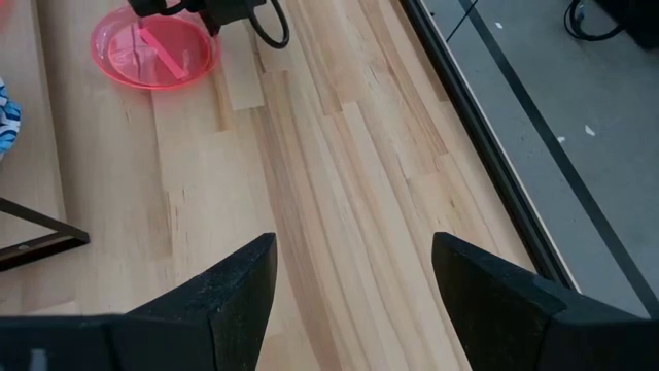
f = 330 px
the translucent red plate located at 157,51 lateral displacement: left: 232 mm
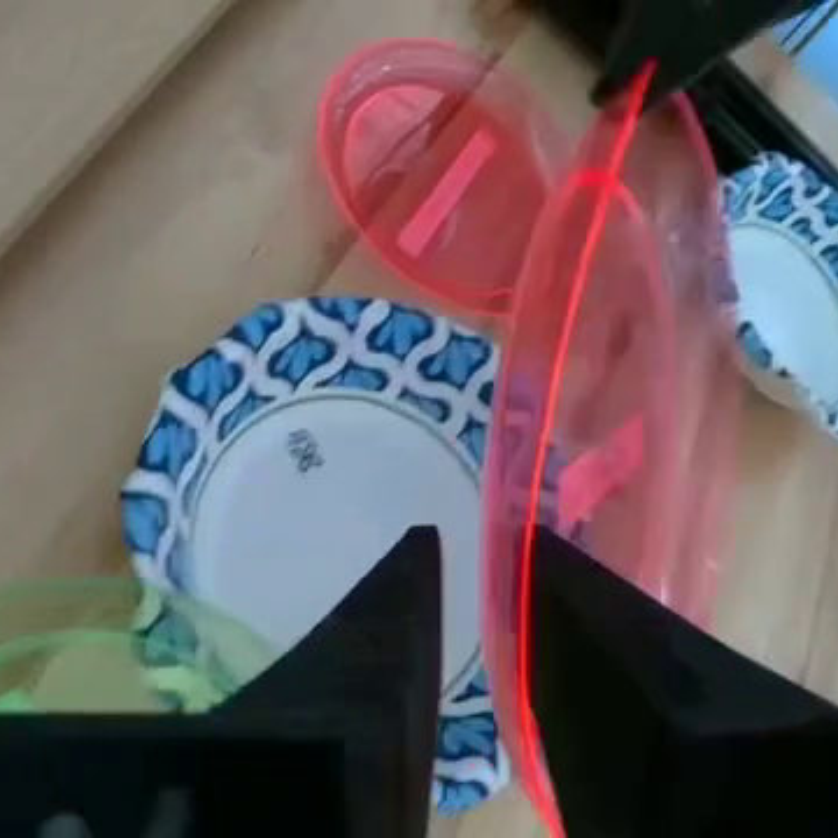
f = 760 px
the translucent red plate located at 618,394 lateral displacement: right: 23 mm
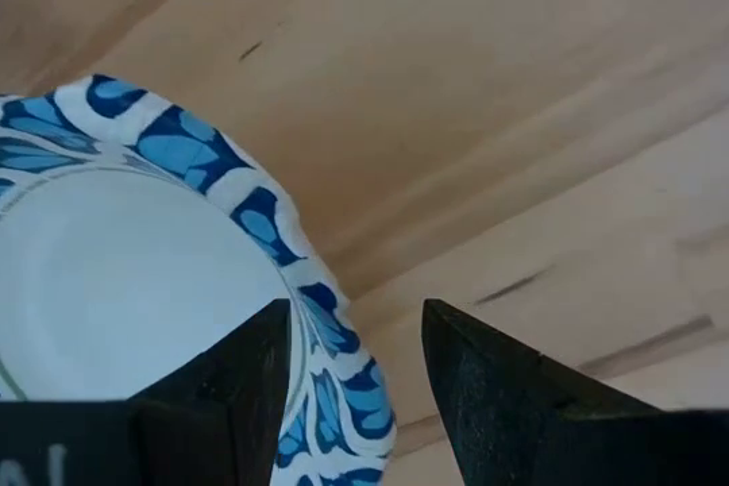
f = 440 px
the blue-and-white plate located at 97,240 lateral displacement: left: 86 mm
